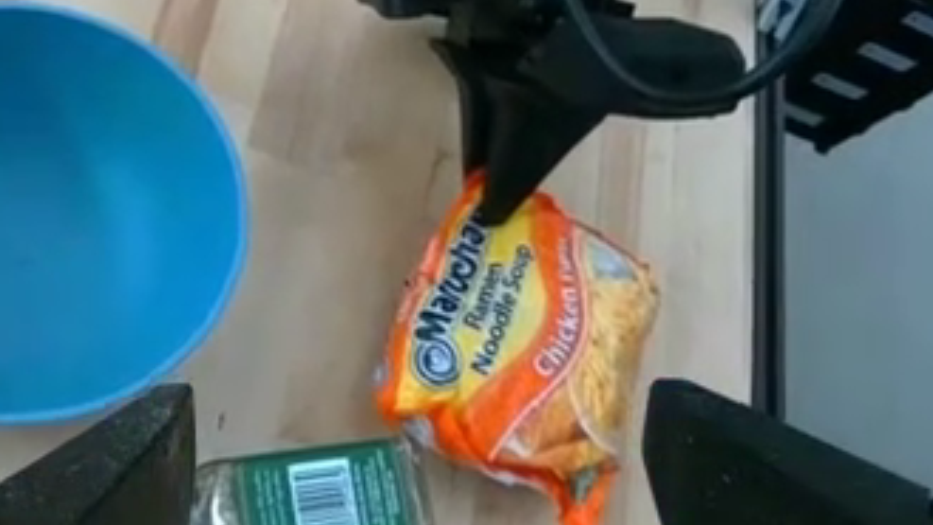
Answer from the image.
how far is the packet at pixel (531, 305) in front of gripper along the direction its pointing 0.260 metres more.
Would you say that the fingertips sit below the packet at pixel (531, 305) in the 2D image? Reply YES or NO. YES.
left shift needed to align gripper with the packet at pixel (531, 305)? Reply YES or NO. NO
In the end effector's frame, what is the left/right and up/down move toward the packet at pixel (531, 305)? Move 0.069 metres to the right and 0.095 metres down.
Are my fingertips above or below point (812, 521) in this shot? The fingertips appear above point (812, 521) in the shot.
